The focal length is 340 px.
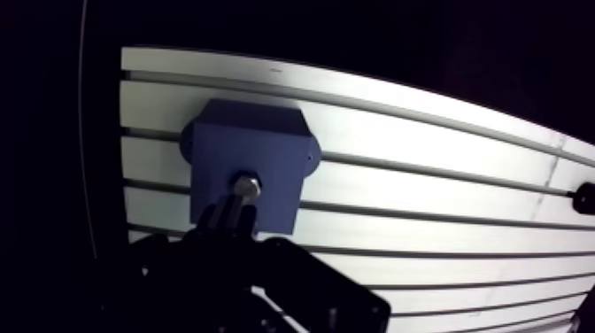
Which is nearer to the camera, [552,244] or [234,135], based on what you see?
[234,135]

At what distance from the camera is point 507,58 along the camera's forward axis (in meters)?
0.271

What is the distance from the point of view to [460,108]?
0.934 ft

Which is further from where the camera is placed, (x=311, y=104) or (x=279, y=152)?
(x=311, y=104)

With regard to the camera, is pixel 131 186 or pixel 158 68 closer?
pixel 158 68

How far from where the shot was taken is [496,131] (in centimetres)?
30.4

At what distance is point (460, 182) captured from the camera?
0.318 m

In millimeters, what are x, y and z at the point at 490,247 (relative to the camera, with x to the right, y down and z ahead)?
(244, 89, 362)

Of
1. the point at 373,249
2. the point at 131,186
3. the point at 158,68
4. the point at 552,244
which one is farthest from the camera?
the point at 552,244

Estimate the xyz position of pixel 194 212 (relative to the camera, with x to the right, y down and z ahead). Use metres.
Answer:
(-0.069, 0.025, 0.228)

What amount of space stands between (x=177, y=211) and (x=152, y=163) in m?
0.052

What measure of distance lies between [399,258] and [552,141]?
22.8 cm

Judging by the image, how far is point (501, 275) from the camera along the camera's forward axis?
39.0 centimetres

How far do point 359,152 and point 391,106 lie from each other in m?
0.050

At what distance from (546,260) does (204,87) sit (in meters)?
0.512

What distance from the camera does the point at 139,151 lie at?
0.911ft

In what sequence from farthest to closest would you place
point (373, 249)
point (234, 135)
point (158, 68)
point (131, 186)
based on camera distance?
point (373, 249), point (131, 186), point (158, 68), point (234, 135)

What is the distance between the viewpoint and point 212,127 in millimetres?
204

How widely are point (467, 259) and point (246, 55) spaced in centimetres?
33.8

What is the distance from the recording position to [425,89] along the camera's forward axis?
27.6 centimetres

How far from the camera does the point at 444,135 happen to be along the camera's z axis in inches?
11.62

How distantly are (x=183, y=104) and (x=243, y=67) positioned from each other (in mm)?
58

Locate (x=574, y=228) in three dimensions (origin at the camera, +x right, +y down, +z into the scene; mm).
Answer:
(422, 80, 377)
